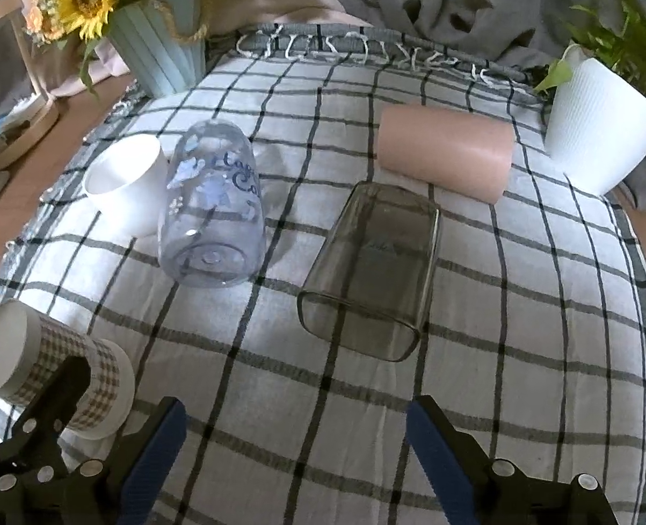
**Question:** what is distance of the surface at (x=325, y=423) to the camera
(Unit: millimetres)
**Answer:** Around 172 millimetres.

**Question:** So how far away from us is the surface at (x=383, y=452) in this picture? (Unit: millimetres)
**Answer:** Roughly 163 millimetres from the viewpoint.

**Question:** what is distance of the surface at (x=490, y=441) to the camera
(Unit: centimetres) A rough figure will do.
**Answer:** The depth is 16 centimetres.

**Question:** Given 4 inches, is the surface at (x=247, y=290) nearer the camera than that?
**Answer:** nope

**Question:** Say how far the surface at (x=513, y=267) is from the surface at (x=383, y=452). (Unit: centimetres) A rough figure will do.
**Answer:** The distance is about 17 centimetres.

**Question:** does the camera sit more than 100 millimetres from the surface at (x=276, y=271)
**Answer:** yep

